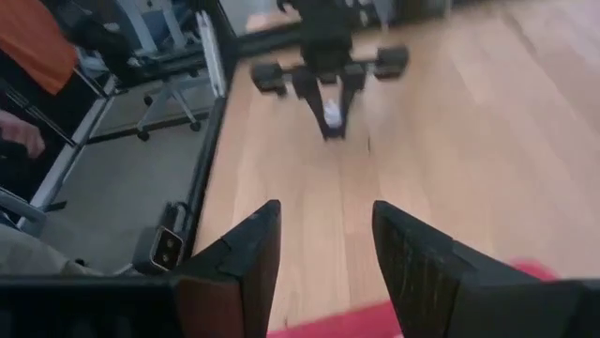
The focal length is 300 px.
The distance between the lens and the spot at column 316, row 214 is 36 cm.
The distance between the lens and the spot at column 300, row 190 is 39 cm.
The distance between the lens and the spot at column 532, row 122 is 36 cm.
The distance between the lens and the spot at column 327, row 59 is 35 cm.
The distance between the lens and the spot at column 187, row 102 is 212 cm.
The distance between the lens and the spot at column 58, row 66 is 207 cm.
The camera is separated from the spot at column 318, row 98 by 35 cm.
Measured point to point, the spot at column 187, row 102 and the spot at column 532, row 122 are 210 cm apart.
